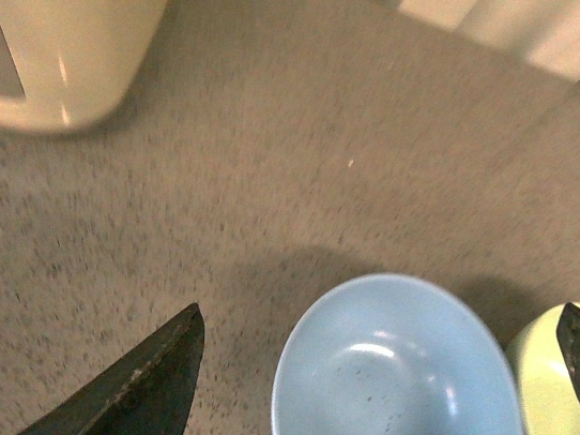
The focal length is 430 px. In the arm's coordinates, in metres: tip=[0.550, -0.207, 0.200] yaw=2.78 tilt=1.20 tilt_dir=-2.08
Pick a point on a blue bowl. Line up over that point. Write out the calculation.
Blue bowl: at (395, 389)
Spot straight below the gripper: (274, 410)
Error right in the picture ≈ 0.077 m
Error up in the picture ≈ 0.027 m
Picture right, in the arm's axes = (cos(yaw), sin(yaw)) = (cos(2.78), sin(2.78)) = (-0.935, 0.354)
Picture up, in the arm's axes = (-sin(yaw), cos(yaw)) = (-0.354, -0.935)
Move = error right × picture right + error up × picture up = 0.077 × (-0.935, 0.354) + 0.027 × (-0.354, -0.935) = (-0.082, 0.002) m
New position = tip + move = (0.550, -0.207) + (-0.082, 0.002) = (0.468, -0.205) m
Length of the move = √((-0.082)² + 0.002²) = 0.082 m
Lined up to begin with (within 0.02 m)? 0.082 ≥ 0.02, so no
